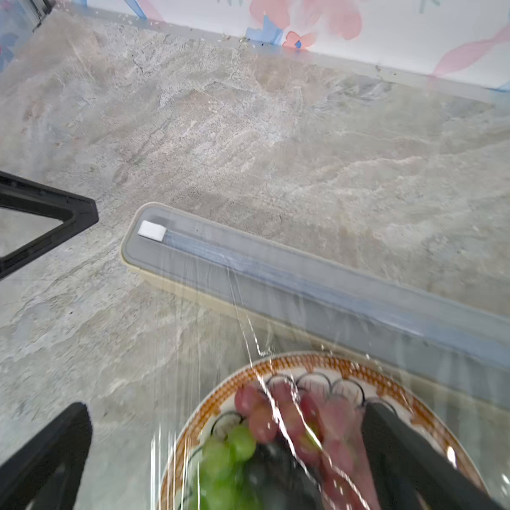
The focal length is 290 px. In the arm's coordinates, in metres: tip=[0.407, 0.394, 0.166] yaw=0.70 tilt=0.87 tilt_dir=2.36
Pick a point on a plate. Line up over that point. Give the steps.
Plate: pixel (327, 358)
Going straight down, the gripper lands at: (249, 402)
Offset right in the picture: about 0.057 m
Offset up in the picture: about 0.027 m
Picture right, in the arm's axes = (cos(yaw), sin(yaw)) = (cos(0.70), sin(0.70)) = (0.765, 0.644)
Picture up, in the arm's axes = (-sin(yaw), cos(yaw)) = (-0.644, 0.765)
Move = offset right * picture right + offset up * picture up = 0.057 * (0.765, 0.644) + 0.027 * (-0.644, 0.765) = (0.026, 0.057) m
Target = tip + move = (0.407, 0.394) + (0.026, 0.057) = (0.433, 0.451) m
Length of the move = sqrt(0.026^2 + 0.057^2) = 0.063 m
Lined up before moving (within 0.02 m)? 0.063 >= 0.02, so no
